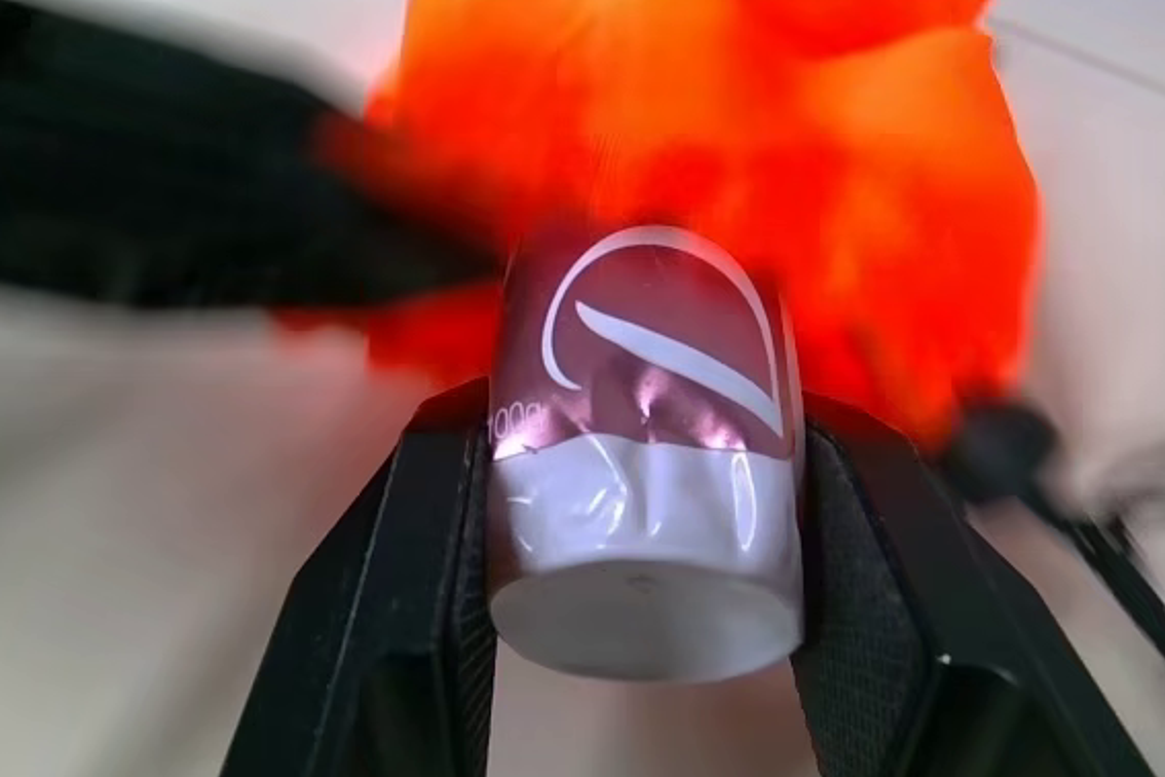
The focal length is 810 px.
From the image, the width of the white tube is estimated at 0.029 m.
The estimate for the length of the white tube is 0.044 m.
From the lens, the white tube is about 0.066 m away.
